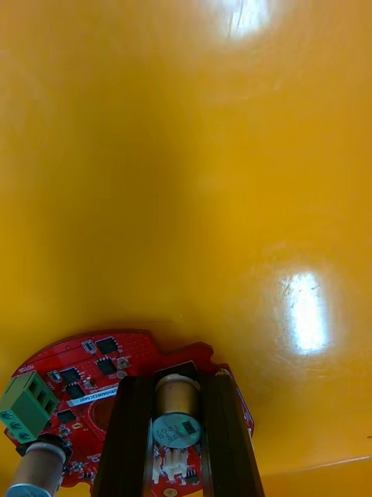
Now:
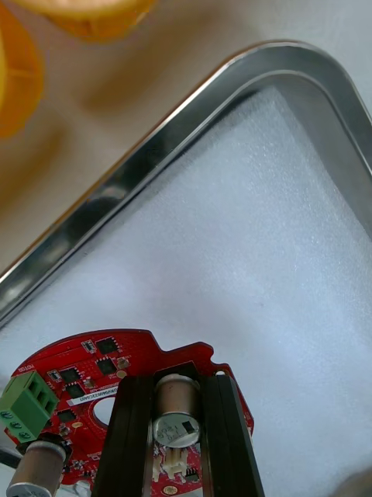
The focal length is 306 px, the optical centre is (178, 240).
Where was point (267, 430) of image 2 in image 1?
out of view
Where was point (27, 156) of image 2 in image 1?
out of view
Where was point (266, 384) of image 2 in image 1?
out of view
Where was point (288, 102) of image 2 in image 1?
out of view
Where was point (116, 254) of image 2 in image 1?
out of view
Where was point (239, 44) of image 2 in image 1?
out of view
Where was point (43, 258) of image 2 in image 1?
out of view
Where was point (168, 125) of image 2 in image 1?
out of view
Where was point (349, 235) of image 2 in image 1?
out of view
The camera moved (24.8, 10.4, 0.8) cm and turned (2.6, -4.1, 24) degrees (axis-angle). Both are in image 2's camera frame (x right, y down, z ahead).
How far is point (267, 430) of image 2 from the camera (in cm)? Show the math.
Match in image 1: out of view, so can't triangulate
Estimated depth ≈ 23.8 cm
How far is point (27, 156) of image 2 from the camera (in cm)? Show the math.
Match in image 1: out of view, so can't triangulate
Estimated depth ≈ 14.0 cm
